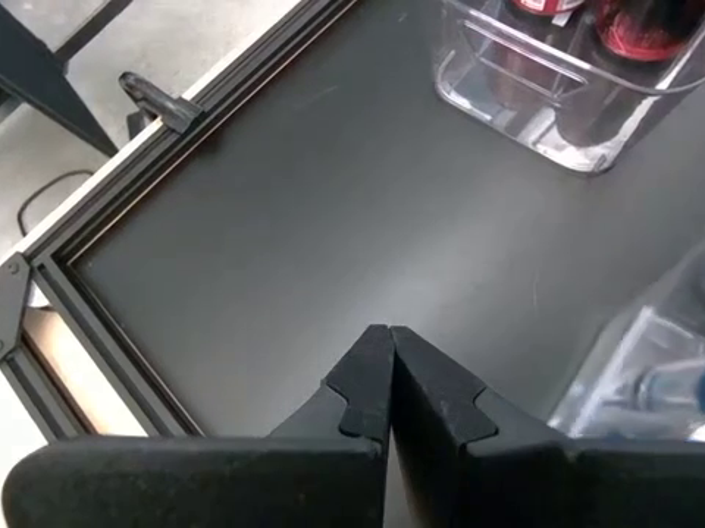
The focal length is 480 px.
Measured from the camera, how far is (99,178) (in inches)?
14.29

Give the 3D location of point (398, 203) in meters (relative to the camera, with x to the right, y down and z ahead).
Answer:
(0.033, -0.044, 0.343)

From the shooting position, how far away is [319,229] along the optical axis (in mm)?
345

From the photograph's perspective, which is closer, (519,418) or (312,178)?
(519,418)

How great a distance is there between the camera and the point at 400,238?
33.4 centimetres

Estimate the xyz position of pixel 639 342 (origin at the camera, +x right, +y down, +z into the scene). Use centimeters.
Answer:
(17.6, 4.8, 29.2)

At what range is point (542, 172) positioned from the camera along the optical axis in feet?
1.095

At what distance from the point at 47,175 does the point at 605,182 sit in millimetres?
1532

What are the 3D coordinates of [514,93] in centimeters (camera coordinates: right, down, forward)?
(10.1, -10.6, 29.7)

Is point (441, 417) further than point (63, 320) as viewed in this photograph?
No

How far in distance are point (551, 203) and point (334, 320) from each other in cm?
16.9

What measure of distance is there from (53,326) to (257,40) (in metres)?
0.267

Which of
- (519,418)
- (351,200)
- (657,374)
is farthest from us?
(351,200)

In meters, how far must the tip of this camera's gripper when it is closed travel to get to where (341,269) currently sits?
0.226

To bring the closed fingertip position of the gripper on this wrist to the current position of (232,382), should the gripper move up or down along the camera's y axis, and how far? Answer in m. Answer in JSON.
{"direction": "down", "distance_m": 0.060}

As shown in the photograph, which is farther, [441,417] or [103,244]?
[103,244]

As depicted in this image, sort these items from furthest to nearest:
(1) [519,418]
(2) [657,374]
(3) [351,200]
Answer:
(3) [351,200] > (2) [657,374] > (1) [519,418]

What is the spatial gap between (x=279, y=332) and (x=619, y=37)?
0.307 metres

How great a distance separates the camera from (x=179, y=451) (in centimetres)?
3.5

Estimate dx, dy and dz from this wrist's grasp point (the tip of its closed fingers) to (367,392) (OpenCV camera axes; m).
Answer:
(-0.006, 0.000, -0.037)

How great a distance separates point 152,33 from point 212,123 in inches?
53.74

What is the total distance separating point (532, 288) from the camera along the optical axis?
0.311m

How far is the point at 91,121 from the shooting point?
1.274m

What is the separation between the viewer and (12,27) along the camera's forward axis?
1.264 m

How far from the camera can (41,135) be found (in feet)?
4.724

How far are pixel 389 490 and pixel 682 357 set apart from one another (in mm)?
194

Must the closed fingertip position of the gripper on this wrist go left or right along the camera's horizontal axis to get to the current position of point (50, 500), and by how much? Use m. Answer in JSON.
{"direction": "left", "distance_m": 0.031}
